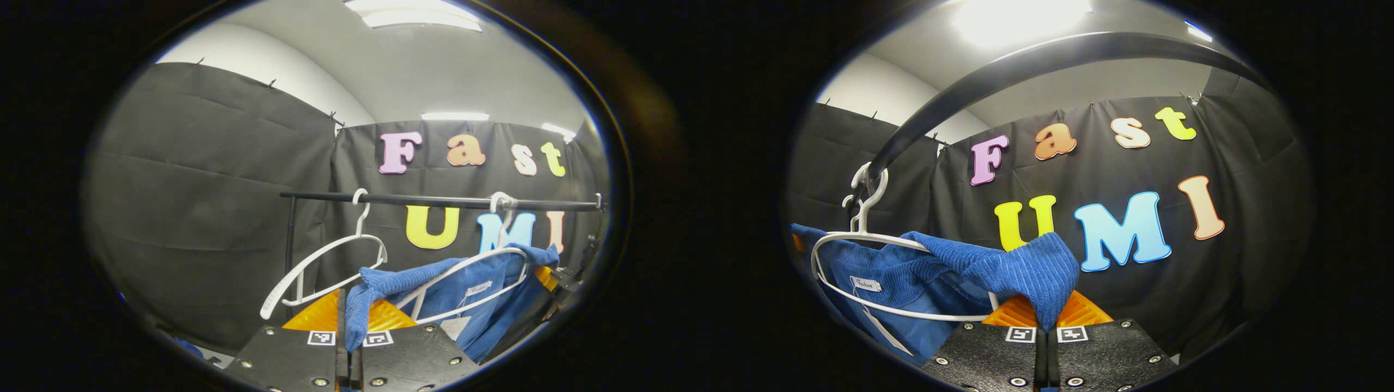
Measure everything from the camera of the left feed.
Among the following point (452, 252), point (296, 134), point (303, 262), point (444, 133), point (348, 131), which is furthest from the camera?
point (348, 131)

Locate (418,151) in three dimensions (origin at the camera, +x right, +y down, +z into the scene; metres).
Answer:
(0.465, -0.358, 1.036)

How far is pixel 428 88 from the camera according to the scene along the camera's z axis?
205.0cm

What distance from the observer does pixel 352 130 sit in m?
1.37

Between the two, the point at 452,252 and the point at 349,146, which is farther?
the point at 349,146

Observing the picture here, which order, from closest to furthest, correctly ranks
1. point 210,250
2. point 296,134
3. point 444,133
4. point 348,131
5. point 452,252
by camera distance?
point 210,250
point 452,252
point 444,133
point 296,134
point 348,131

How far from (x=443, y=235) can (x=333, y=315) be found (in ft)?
3.01

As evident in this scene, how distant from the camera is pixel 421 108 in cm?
267.9

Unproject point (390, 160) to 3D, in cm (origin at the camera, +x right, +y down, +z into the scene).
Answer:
(29.1, -29.7, 114.0)

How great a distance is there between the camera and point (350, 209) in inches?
44.46

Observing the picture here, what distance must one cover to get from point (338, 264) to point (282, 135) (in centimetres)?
103.0

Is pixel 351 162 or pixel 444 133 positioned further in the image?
pixel 351 162

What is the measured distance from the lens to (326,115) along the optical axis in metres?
1.43

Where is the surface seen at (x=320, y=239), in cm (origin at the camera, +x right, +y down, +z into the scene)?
(-18.6, 31.5, 113.9)

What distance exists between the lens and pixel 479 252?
26.71 inches

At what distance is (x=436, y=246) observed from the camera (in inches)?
32.31

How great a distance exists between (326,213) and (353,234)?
0.27 meters

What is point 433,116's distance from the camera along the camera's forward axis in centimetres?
275.0

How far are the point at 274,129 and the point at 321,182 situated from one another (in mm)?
560

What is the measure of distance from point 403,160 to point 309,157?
0.67m

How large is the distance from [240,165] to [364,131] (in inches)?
38.36

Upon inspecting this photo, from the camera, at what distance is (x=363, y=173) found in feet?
4.03

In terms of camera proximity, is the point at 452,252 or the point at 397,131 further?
the point at 397,131
